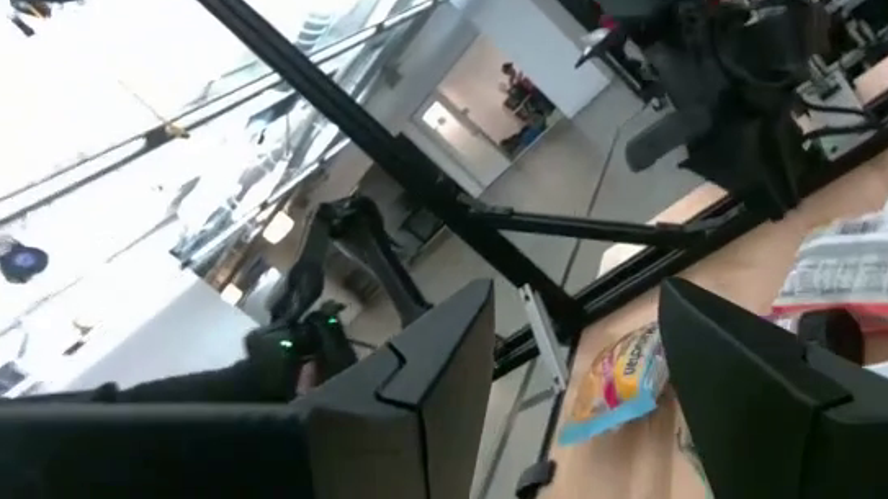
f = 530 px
Query: How far forward, along the gripper's axis, is the packet at (622,386) from the tips of the jaws (inches)? Number only.
Result: 11.8
Query: What's the left-right and up-down distance between where the gripper is pointing and the packet at (622,386) (inches)? Number only. Positive means right and down.
Result: 3.1, 10.6
